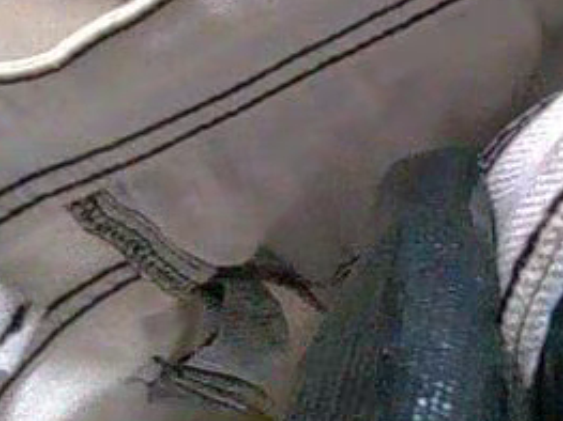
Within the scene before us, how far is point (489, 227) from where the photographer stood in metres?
0.070

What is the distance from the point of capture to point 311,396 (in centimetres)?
6.4

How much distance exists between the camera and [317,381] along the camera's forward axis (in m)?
0.064

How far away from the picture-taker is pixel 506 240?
0.067 metres

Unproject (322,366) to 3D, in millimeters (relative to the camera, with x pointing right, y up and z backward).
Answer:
(3, -11, -65)

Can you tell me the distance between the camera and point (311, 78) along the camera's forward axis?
0.358 feet

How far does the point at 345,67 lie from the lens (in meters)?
0.109

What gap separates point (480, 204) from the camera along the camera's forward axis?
0.236ft

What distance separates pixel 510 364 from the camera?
2.50 inches

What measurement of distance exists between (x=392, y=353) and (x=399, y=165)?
0.093 feet

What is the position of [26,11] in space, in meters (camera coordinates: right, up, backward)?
(-0.282, 0.224, -1.005)

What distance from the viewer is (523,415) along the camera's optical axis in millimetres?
64

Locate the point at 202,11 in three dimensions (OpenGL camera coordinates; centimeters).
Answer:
(-0.9, 2.3, -10.1)
